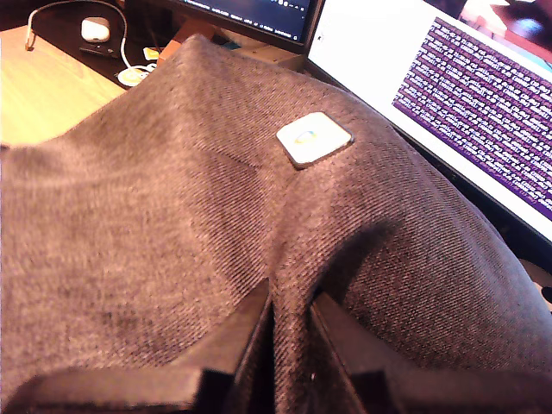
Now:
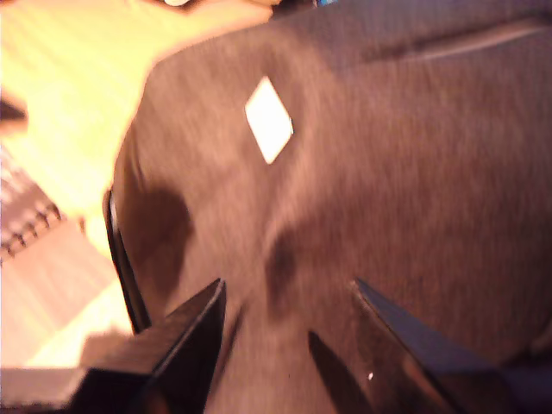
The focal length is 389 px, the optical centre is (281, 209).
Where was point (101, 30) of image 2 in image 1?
[52, 94]
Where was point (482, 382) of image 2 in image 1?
on the gripper
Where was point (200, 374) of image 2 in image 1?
on the gripper
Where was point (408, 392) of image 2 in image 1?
on the gripper
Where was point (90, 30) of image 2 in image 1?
[40, 92]
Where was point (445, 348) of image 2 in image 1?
on the gripper
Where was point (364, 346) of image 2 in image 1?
on the gripper
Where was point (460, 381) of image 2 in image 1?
on the gripper
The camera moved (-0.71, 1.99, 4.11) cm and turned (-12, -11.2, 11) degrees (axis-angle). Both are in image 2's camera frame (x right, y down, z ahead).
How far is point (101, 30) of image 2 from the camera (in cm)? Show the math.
Match in image 1: (52, 94)
Lens distortion: small
Corrected for the turn = (52, 94) rotated by (12, 11.2, -11) degrees = (108, 54)
Disparity in y = 54 − 30 = 24 px
Pixels from centre = 54 − 209 = -155 px
Depth = (focal length × move down − pixels from centre × move ahead) / disparity = (389 × 1.99 − (-155) × 4.11) / 24 = (774.11 − (-637.05)) / 24 = 1411.16 / 24 = 58.8 cm
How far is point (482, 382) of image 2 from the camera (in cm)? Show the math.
Match in image 1: it moves with the camera, so can't triangulate
Depth by eye ≈ 6.1 cm
